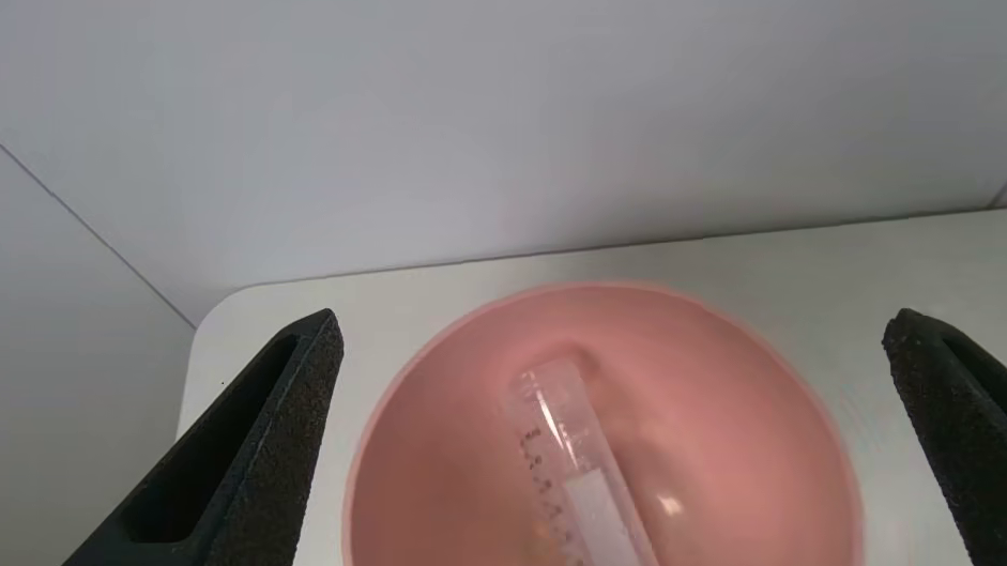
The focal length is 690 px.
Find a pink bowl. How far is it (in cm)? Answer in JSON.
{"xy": [720, 434], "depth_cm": 24.9}
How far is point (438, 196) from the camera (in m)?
0.282
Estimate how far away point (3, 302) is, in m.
0.294
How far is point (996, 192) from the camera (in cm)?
32.6
